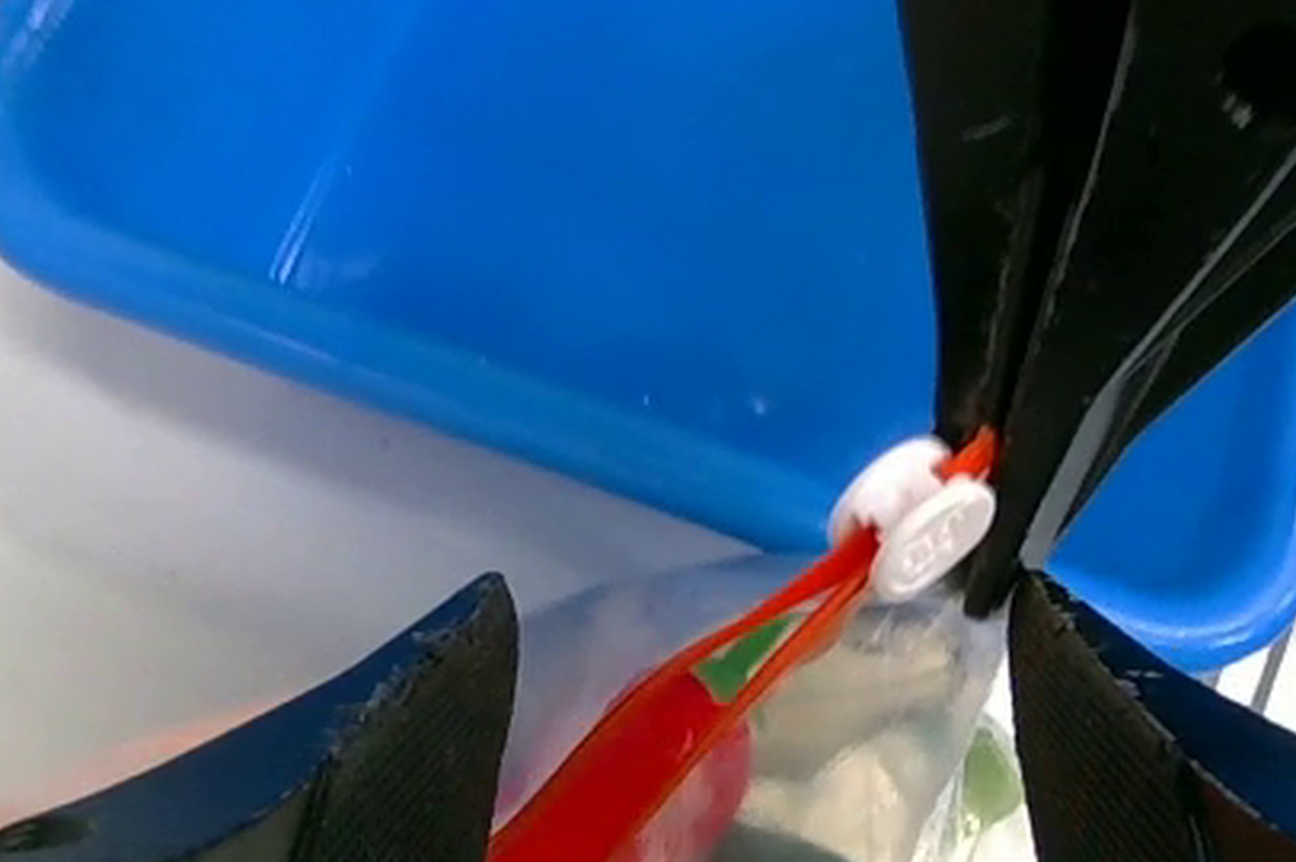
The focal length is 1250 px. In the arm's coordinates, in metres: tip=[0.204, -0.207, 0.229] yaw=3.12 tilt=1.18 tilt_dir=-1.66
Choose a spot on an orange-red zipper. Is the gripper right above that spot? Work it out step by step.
Orange-red zipper: pixel (620, 783)
Spot straight below the gripper: (758, 604)
Offset right in the picture ≈ -0.016 m
Offset up in the picture ≈ -0.020 m
Picture right, in the arm's axes = (cos(yaw), sin(yaw)) = (cos(3.12), sin(3.12)) = (-1.000, 0.022)
Picture up, in the arm's axes = (-sin(yaw), cos(yaw)) = (-0.022, -1.000)
Move = offset right × picture right + offset up × picture up = -0.016 × (-1.000, 0.022) + (-0.020) × (-0.022, -1.000) = (0.016, 0.020) m
Target = tip + move = (0.204, -0.207) + (0.016, 0.020) = (0.220, -0.187) m
Distance to move = √(0.016² + 0.020²) = 0.026 m
Lined up (within 0.02 m)? 0.026 ≥ 0.02, so no
